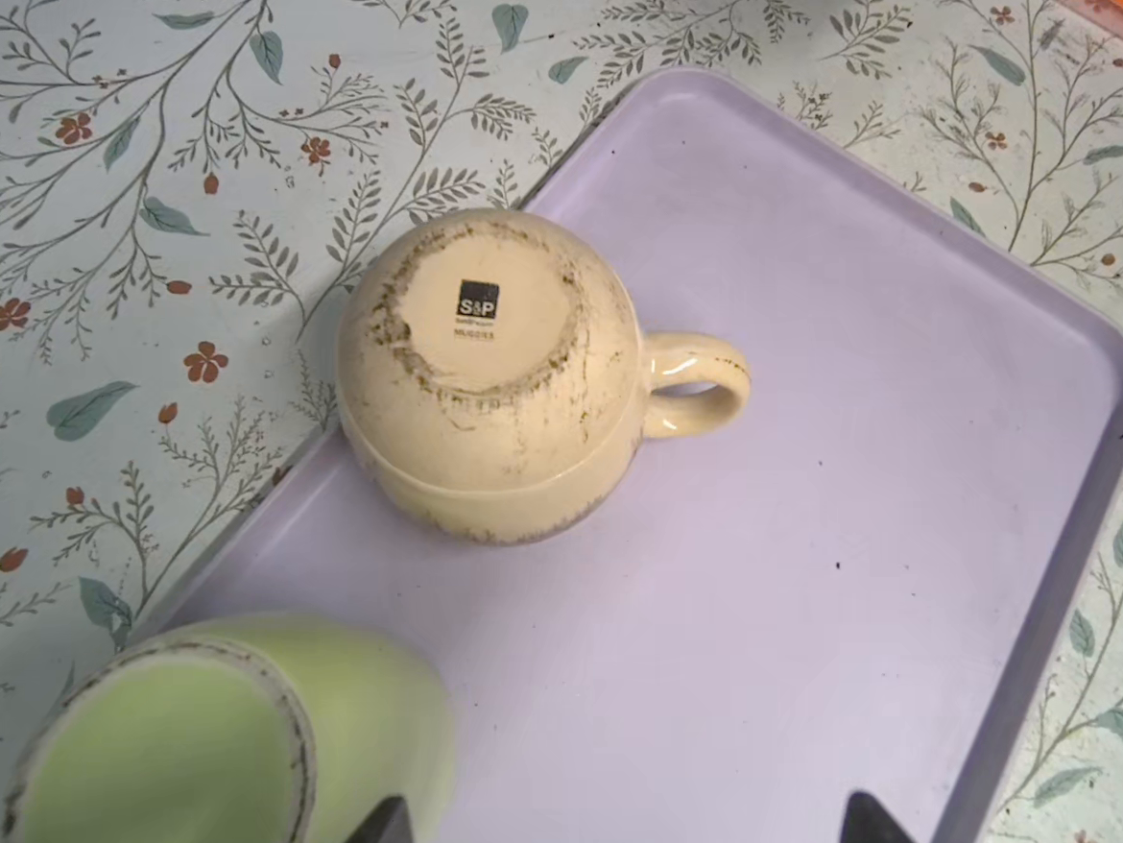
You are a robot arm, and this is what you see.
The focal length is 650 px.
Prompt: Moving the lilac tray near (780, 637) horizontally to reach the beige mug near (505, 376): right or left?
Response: left

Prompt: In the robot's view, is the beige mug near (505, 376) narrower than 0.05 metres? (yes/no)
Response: no

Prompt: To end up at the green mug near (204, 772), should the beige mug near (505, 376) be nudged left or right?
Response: left

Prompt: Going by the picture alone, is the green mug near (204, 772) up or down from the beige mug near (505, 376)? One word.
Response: down

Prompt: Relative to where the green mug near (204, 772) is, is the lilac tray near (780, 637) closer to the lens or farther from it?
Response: farther

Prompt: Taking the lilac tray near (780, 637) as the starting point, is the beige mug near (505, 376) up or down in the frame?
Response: up

